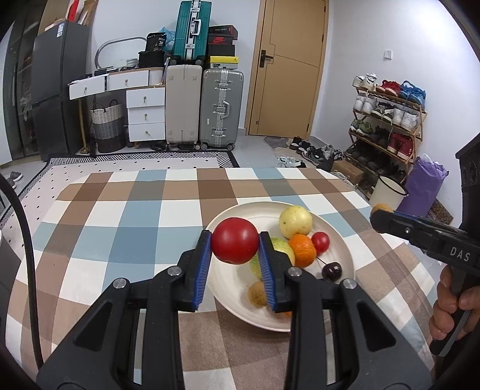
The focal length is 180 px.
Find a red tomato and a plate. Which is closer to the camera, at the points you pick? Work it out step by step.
Red tomato: at (234, 237), depth ≈ 11.7 cm
Plate: at (229, 282), depth ≈ 21.6 cm
Depths: 11.7 < 21.6
Closer: red tomato
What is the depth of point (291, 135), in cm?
300.7
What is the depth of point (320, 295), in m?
0.06
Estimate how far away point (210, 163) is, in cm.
174.3
